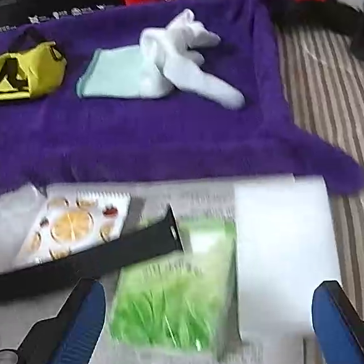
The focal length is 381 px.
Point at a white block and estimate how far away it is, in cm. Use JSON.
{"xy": [285, 251], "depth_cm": 18.2}
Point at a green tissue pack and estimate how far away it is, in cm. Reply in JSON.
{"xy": [183, 294], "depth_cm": 17.9}
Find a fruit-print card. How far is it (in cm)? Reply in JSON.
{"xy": [76, 227], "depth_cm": 22.6}
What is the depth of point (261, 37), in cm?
29.7
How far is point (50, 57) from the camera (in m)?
0.33
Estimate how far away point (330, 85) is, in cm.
30.5
